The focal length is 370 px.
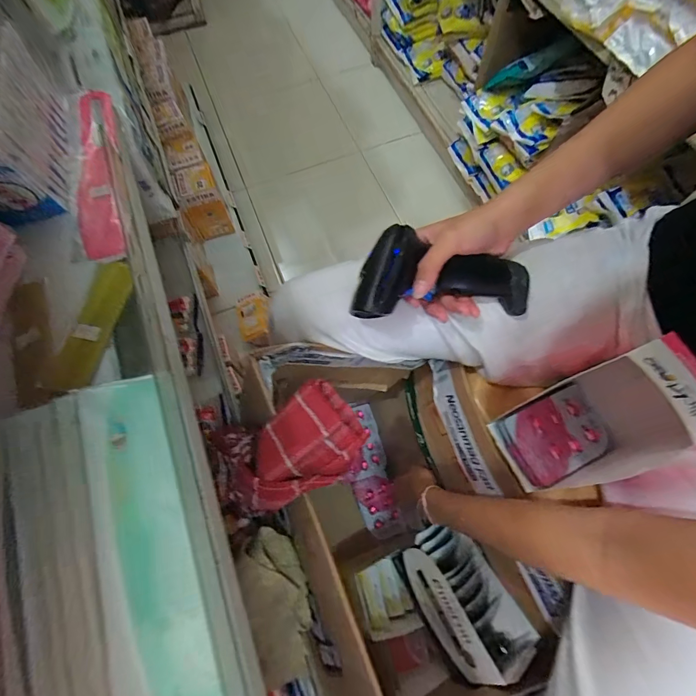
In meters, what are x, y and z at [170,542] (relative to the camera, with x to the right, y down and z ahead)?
(-0.114, 0.125, 0.237)

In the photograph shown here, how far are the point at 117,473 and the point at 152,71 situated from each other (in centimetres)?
113.5

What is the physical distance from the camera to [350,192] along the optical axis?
4.530 feet

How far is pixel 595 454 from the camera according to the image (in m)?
0.420

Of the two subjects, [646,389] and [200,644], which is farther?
[646,389]

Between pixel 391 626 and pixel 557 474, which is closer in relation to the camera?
pixel 557 474

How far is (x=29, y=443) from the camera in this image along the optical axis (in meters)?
0.251

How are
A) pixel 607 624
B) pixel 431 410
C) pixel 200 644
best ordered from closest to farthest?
1. pixel 200 644
2. pixel 607 624
3. pixel 431 410

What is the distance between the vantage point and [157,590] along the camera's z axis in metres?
0.227

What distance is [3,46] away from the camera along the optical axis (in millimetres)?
335

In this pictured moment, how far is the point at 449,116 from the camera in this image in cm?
121.7

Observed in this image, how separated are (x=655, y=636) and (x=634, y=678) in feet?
0.117

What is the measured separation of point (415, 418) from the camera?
0.584 meters

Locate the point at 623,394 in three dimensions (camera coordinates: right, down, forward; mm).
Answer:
(320, 54, 428)

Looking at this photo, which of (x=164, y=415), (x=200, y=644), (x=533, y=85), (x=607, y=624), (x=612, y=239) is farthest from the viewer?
(x=533, y=85)

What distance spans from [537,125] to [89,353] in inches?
38.31

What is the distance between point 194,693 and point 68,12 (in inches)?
32.07

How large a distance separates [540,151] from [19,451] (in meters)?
1.022

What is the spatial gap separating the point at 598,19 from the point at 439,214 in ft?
2.340

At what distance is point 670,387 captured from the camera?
29.9cm

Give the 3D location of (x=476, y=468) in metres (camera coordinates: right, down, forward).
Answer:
(0.166, 0.156, 0.476)

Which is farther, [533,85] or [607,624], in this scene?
[533,85]

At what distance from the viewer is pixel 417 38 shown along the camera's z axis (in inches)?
50.72
